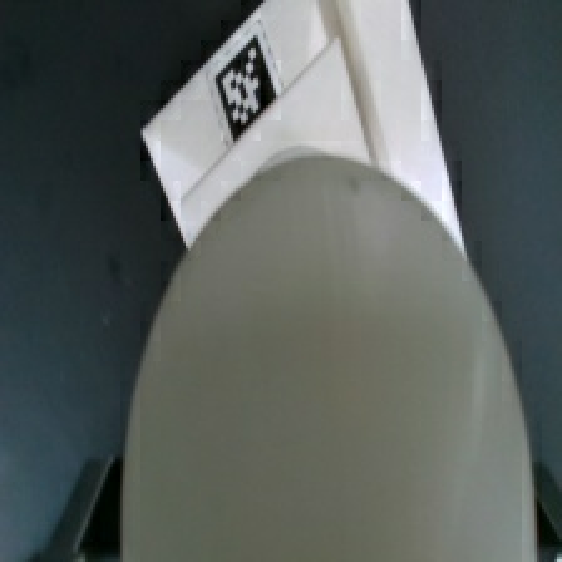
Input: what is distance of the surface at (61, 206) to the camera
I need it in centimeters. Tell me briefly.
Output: Approximately 17.9 centimeters.
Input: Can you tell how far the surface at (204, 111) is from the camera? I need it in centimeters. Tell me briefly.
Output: About 16.6 centimeters.
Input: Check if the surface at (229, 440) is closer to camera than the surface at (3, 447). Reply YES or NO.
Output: YES
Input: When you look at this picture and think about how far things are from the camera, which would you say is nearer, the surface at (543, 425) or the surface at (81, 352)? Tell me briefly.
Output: The surface at (81, 352) is the nearer one.
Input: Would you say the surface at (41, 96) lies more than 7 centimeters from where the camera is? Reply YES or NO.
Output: YES
